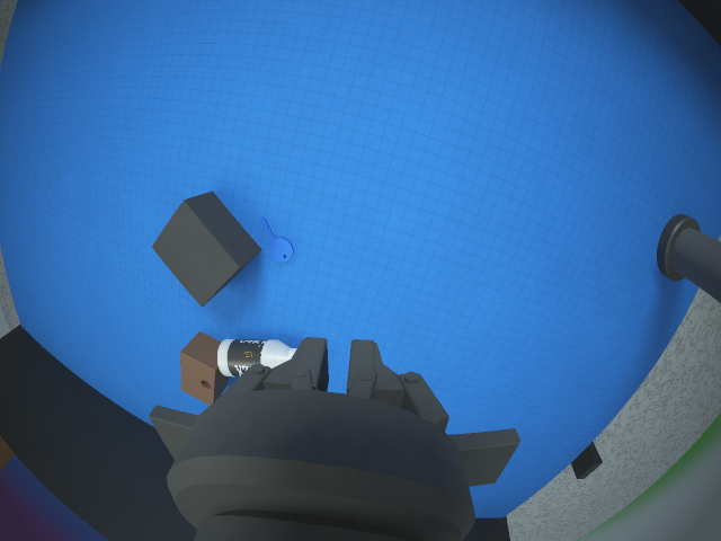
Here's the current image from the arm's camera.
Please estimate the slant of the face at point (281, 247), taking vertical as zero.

90 degrees

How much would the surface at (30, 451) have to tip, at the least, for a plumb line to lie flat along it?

0 degrees

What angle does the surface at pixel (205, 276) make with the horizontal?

0 degrees

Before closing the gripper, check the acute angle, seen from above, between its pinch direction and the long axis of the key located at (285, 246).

42 degrees

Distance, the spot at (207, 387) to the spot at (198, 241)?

21 centimeters

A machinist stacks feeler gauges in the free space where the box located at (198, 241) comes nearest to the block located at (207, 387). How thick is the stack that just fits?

9 centimeters

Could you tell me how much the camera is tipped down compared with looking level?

67 degrees

